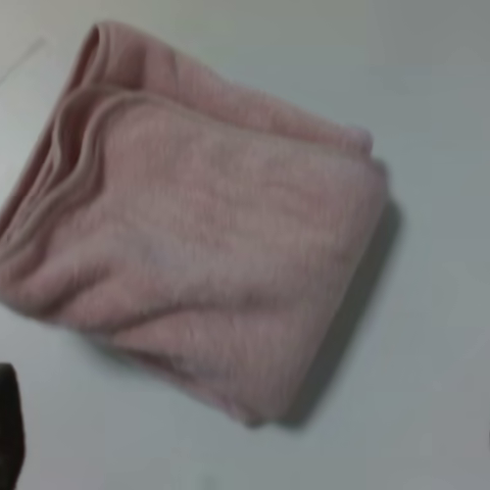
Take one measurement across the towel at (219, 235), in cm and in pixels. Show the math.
True span: about 18.7 cm
Edge pixels: (36, 146), (343, 296)
Span in the image = sqrt((343 - 36)^2 + (296 - 146)^2) = 342 px
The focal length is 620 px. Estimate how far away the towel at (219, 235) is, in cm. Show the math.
Depth = focal length * true span / span in the image = 620 * 18.7 / 342 = 33.9 cm
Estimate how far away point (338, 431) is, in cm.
36.9
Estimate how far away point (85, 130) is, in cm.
34.5
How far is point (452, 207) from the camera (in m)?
0.403
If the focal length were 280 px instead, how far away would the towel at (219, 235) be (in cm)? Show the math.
Depth = focal length * true span / span in the image = 280 * 18.7 / 342 = 15.3 cm
